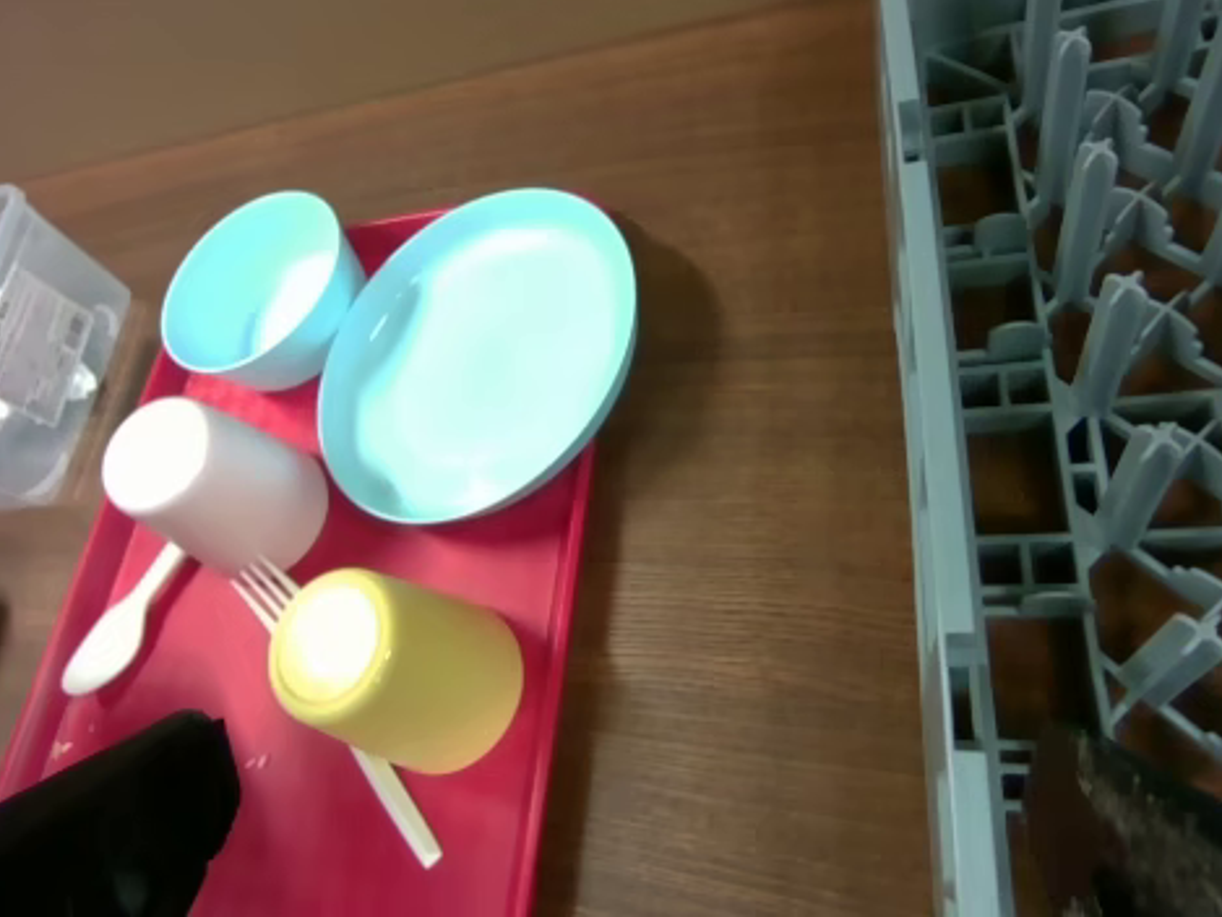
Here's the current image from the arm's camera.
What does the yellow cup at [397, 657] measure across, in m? 0.063 m
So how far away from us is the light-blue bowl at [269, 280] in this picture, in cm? 50.7 cm
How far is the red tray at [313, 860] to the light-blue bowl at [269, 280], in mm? 325 mm
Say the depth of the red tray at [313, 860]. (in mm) 355 mm
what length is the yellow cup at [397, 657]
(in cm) 10.1 cm
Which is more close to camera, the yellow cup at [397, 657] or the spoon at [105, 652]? The yellow cup
